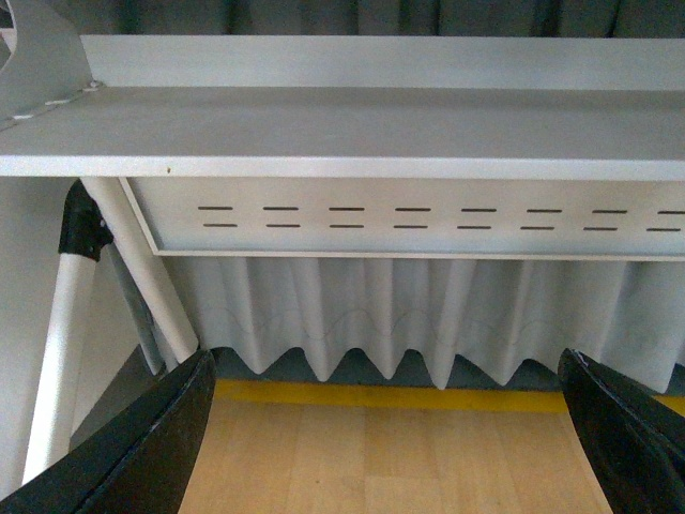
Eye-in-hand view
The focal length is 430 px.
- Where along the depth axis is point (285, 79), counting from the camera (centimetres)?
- about 45.6 centimetres
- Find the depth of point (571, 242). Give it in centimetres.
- about 60.2 centimetres
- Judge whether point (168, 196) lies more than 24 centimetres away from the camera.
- yes
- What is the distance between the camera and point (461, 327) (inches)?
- about 29.9 inches
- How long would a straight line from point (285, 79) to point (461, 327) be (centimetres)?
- about 51.3 centimetres
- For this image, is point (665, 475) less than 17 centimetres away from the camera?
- yes
